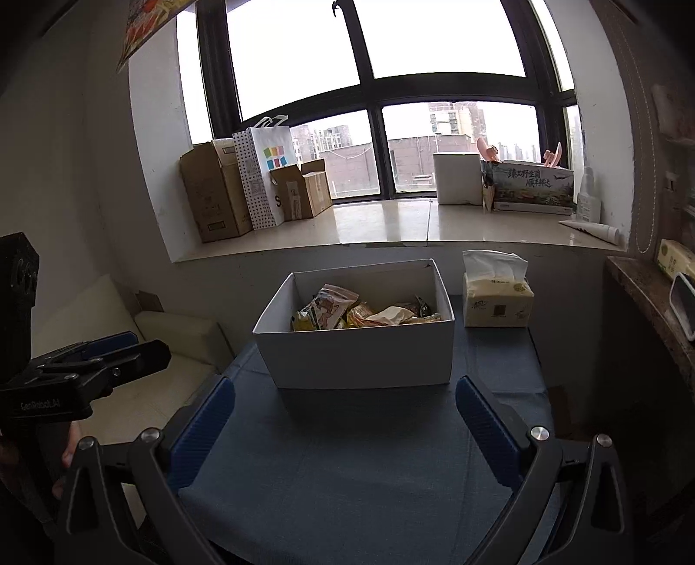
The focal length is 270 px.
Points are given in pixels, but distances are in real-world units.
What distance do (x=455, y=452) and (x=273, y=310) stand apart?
0.362 m

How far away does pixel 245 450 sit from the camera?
330 millimetres

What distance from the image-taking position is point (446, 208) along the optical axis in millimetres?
789

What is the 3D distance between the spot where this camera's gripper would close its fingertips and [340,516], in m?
0.234

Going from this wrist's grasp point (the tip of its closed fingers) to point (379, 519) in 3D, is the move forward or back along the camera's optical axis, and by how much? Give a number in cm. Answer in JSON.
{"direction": "forward", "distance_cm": 9.3}

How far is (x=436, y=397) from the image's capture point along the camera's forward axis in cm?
36.0

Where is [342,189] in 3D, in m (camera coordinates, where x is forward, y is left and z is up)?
(1.130, -0.001, 0.499)

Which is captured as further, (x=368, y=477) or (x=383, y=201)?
(x=383, y=201)

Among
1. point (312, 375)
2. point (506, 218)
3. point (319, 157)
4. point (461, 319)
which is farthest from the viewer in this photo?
point (319, 157)

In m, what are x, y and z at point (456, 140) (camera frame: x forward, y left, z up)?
(0.857, -0.456, 0.643)

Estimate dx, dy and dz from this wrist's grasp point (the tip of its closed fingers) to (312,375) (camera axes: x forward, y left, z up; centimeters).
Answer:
(27.2, 4.7, -7.8)

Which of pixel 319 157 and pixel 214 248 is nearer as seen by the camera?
pixel 214 248

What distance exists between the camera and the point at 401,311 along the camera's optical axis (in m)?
0.430

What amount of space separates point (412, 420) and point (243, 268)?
64.4 centimetres

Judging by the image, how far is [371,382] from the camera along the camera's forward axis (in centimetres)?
39.2

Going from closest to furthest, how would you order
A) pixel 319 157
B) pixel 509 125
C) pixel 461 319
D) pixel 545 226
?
pixel 461 319, pixel 545 226, pixel 509 125, pixel 319 157

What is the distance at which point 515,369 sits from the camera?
14.12 inches

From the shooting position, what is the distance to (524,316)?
16.58 inches

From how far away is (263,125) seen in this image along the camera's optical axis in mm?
850

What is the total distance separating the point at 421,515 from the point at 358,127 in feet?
3.984

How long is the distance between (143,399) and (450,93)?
66.13 inches

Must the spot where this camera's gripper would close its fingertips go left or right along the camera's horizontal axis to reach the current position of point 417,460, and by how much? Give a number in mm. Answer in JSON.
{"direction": "right", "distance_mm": 92}

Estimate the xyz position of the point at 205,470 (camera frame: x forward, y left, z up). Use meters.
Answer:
(0.298, 0.203, -0.250)

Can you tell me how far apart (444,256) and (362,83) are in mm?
831

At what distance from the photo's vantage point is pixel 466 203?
801mm

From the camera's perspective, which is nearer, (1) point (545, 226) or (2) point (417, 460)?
(2) point (417, 460)

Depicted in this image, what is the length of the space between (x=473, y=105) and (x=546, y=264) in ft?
2.447
